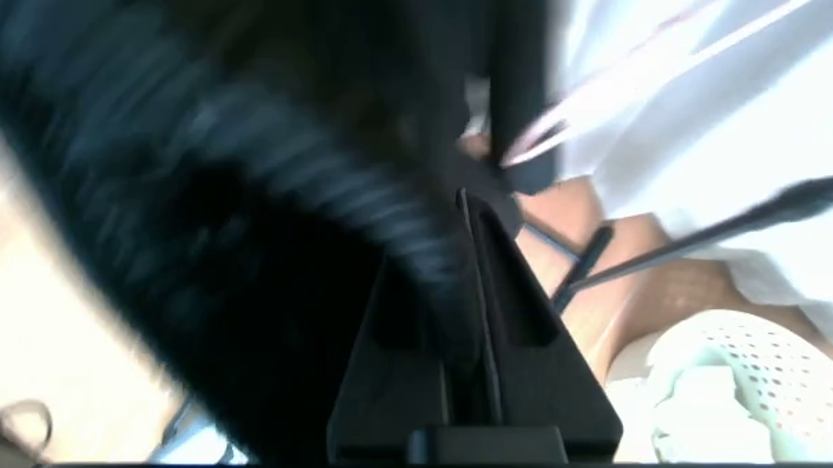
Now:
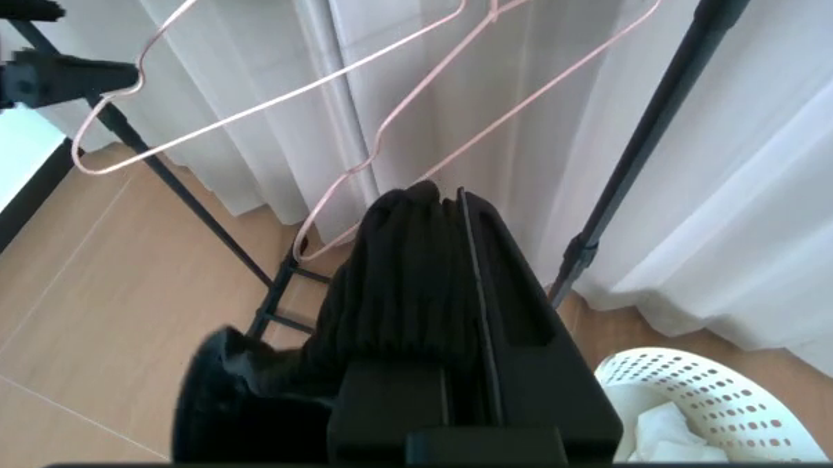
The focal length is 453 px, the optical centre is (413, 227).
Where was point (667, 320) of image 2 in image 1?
[759, 286]
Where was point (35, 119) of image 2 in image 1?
out of view
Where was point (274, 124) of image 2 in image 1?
out of view
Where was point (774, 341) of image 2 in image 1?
out of view
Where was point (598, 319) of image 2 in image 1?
[677, 263]
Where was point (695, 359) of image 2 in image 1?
[791, 340]
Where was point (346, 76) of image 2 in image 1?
out of view
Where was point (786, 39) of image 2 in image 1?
out of view
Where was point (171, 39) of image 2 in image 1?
out of view
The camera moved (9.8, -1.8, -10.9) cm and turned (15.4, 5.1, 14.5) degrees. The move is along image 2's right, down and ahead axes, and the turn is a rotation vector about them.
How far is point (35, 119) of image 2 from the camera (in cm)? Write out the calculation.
Match in image 1: out of view, so can't triangulate
Depth by eye ≈ 153.4 cm
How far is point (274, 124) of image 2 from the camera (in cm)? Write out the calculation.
Match in image 1: out of view, so can't triangulate
Depth by eye ≈ 95.6 cm
